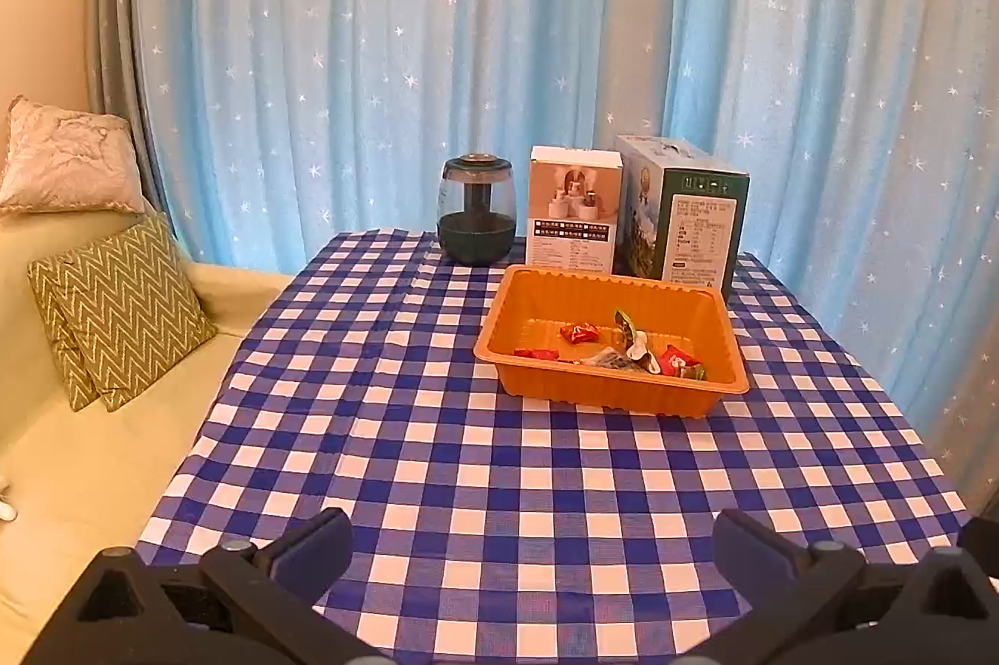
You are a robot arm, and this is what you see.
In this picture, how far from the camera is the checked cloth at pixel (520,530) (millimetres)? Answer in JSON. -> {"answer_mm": 436}
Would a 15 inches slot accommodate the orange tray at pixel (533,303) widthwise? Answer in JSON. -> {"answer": true}
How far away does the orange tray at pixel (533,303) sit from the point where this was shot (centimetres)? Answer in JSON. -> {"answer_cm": 69.9}
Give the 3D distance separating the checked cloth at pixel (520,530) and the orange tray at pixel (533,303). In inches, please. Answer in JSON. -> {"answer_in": 13.5}
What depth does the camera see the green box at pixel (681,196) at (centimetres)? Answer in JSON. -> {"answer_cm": 68.0}
